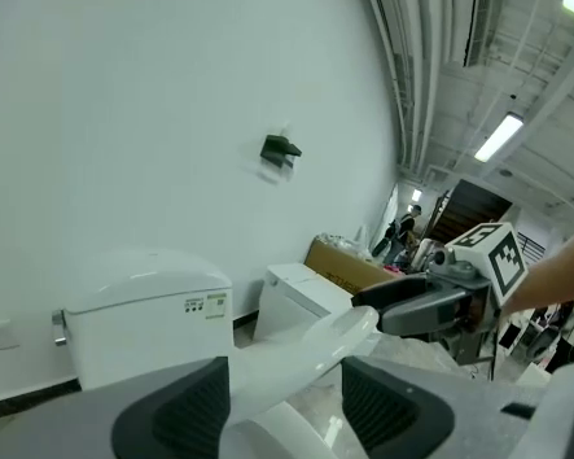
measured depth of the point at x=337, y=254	1.540 meters
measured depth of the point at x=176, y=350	0.371 meters
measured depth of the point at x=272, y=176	0.983 meters
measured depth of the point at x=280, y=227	1.203 meters
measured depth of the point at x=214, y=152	0.682 meters
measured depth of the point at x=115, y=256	0.330 meters
